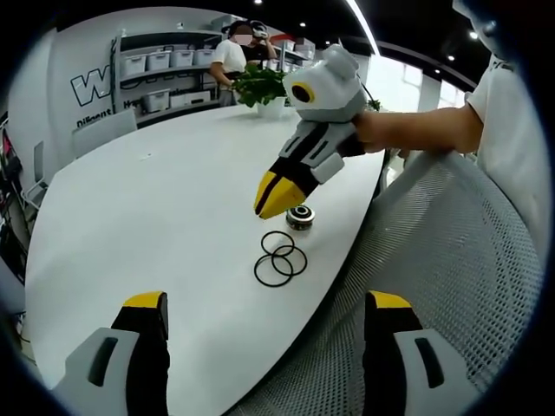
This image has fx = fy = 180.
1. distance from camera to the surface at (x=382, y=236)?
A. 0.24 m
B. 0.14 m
A
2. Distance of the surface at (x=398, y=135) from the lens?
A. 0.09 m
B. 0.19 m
B
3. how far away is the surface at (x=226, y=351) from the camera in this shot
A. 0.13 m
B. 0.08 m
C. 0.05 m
A
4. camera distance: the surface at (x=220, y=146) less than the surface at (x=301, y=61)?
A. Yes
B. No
A
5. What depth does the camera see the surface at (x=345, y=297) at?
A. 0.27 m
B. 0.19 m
B
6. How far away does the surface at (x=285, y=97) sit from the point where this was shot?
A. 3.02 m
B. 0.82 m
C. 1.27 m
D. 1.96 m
B
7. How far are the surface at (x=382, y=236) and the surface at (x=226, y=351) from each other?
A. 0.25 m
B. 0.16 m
A
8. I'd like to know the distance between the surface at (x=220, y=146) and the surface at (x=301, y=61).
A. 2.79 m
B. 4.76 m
B
